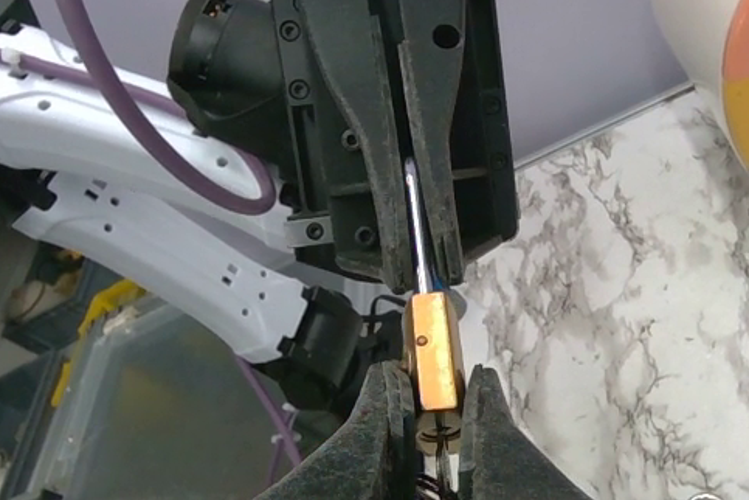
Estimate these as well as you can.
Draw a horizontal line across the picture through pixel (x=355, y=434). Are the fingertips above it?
yes
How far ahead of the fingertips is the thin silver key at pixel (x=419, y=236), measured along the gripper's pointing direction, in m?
0.026 meters
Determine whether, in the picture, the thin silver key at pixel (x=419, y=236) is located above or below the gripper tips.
above
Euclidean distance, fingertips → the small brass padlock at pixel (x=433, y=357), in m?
0.017 meters
